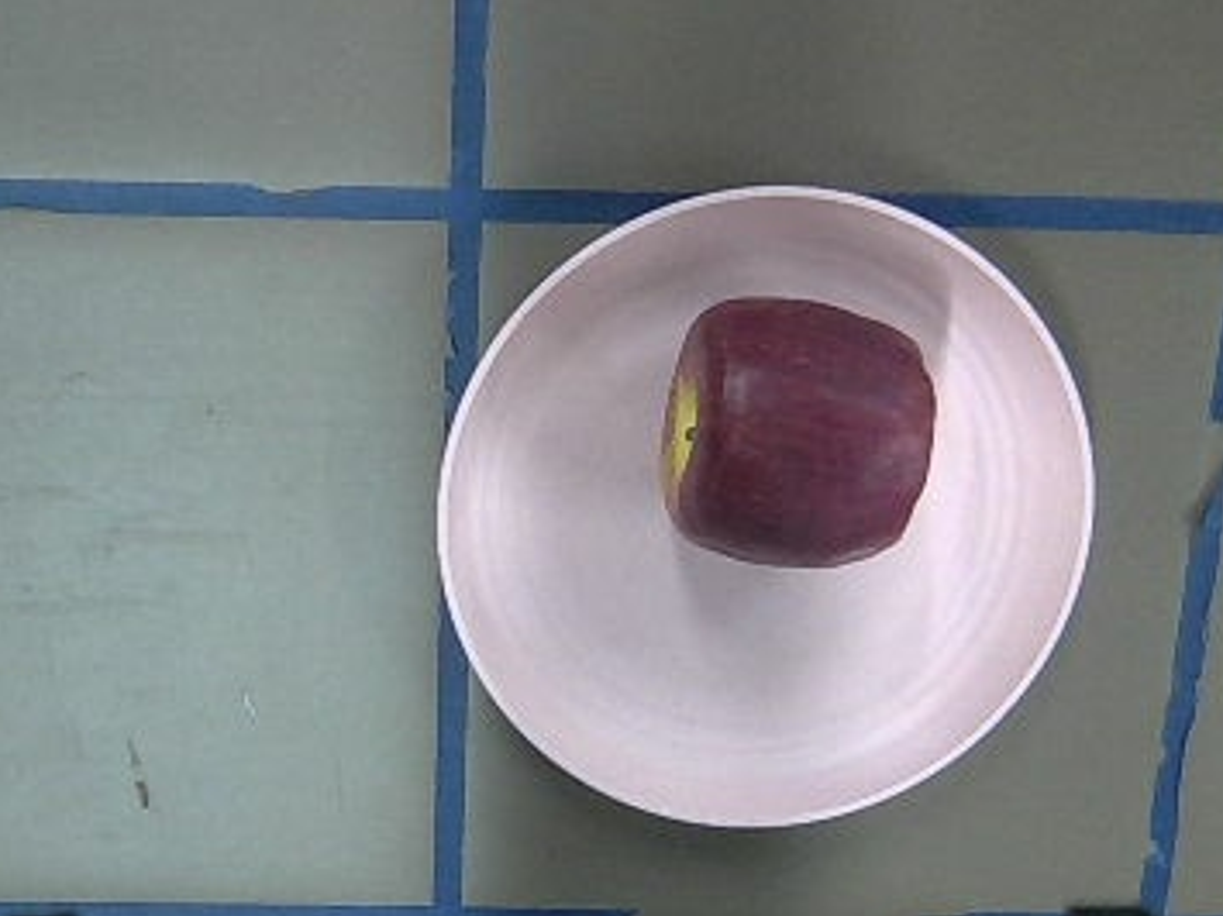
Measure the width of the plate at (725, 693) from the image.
19.7 cm
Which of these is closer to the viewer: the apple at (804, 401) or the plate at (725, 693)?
The apple
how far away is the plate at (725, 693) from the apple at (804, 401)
13.0 cm
